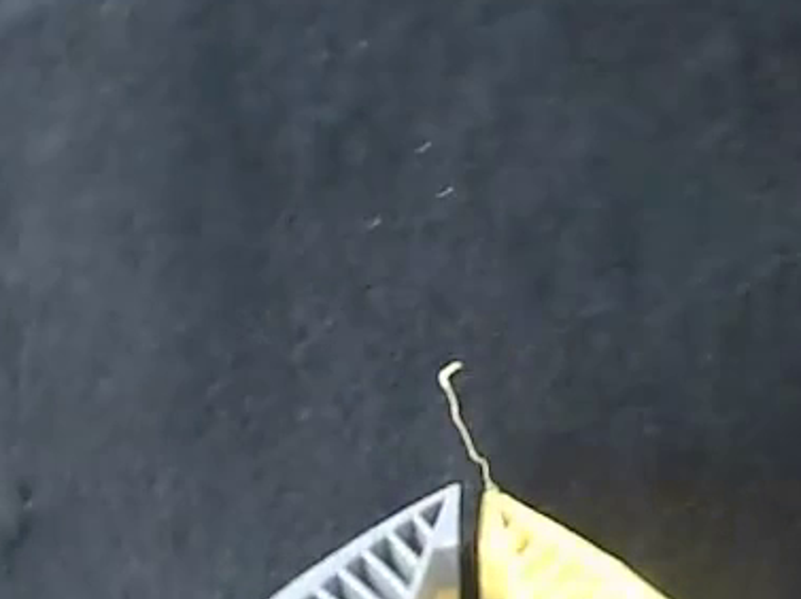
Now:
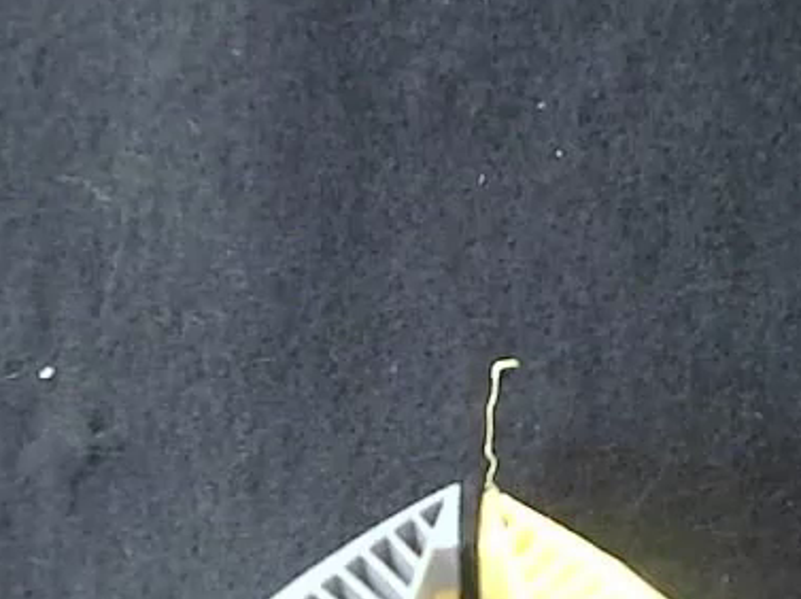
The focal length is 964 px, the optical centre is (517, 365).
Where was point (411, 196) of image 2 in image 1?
[307, 246]
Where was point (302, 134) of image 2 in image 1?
[198, 195]
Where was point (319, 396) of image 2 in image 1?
[237, 448]
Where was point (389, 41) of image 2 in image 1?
[274, 98]
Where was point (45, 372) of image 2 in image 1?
out of view
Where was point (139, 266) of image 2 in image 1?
[52, 338]
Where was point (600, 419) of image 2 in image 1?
[507, 446]
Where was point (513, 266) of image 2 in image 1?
[411, 305]
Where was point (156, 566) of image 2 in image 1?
out of view
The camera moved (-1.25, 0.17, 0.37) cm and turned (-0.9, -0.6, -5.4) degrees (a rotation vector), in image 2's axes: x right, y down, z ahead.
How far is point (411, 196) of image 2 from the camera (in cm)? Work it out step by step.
In image 1: (307, 246)
Lens distortion: small
With the camera's turn undone = (307, 246) rotated by (0.9, 0.6, 5.4) degrees = (330, 212)
Parallax in x = 330 - 411 = -81 px
Pixels from centre = 330 - 517 = -187 px
Depth = (focal length * move right - pixels from centre * move ahead) / parallax = (964 * (-1.25) - (-187) * 0.37) / (-81) = (-1205 - (-69.19)) / (-81) = -1135.81 / (-81) = 14.0 cm
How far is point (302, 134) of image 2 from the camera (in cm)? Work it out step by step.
In image 1: (198, 195)
Lens distortion: small
With the camera's turn undone = (198, 195) rotated by (0.9, 0.6, 5.4) degrees = (226, 151)
Parallax in x = 226 - 302 = -76 px
Pixels from centre = 226 - 517 = -291 px
Depth = (focal length * move right - pixels from centre * move ahead) / parallax = (964 * (-1.25) - (-291) * 0.37) / (-76) = (-1205 - (-107.67)) / (-76) = -1097.33 / (-76) = 14.4 cm
